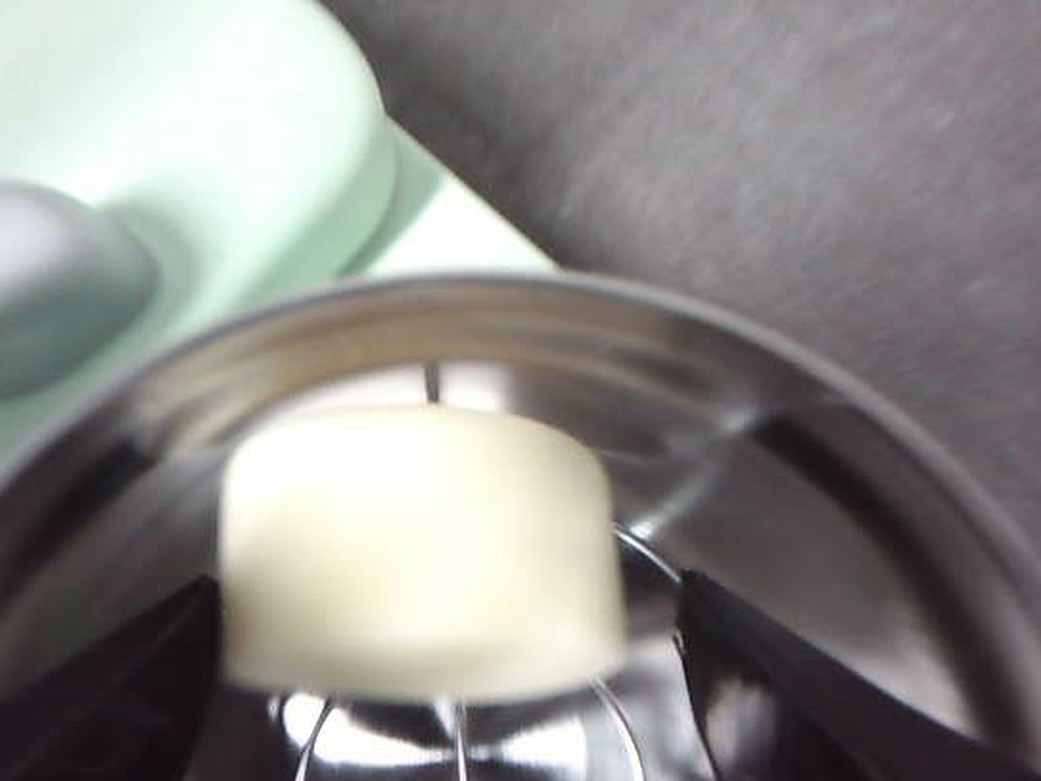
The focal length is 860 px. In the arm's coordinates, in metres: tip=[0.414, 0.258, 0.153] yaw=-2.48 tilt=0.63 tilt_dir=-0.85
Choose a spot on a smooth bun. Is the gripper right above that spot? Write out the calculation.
Smooth bun: at (416, 544)
Going straight down, the gripper lands at: (455, 603)
Error right in the image ≈ -0.005 m
Error up in the image ≈ 0.006 m
Image right, in the arm's axes = (cos(yaw), sin(yaw)) = (cos(-2.48), sin(-2.48)) = (-0.789, -0.614)
Image up, in the arm's axes = (-sin(yaw), cos(yaw)) = (0.614, -0.789)
Move = error right * image right + error up * image up = -0.005 * (-0.789, -0.614) + 0.006 * (0.614, -0.789) = (0.008, -0.002) m
New position = tip + move = (0.414, 0.258) + (0.008, -0.002) = (0.422, 0.256) m
Length of the move = sqrt(0.008^2 + (-0.002)^2) = 0.008 m
Lined up (within 0.02 m)? 0.008 < 0.02, so yes
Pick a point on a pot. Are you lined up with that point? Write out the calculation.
Pot: at (587, 313)
Going straight down, the gripper lands at: (455, 603)
Error right in the image ≈ 0.017 m
Error up in the image ≈ 0.035 m
Image right, in the arm's axes = (cos(yaw), sin(yaw)) = (cos(-2.48), sin(-2.48)) = (-0.789, -0.614)
Image up, in the arm's axes = (-sin(yaw), cos(yaw)) = (0.614, -0.789)
Move = error right * image right + error up * image up = 0.017 * (-0.789, -0.614) + 0.035 * (0.614, -0.789) = (0.008, -0.038) m
New position = tip + move = (0.414, 0.258) + (0.008, -0.038) = (0.422, 0.220) m
Length of the move = sqrt(0.008^2 + (-0.038)^2) = 0.039 m
Lined up (within 0.02 m)? 0.039 >= 0.02, so no
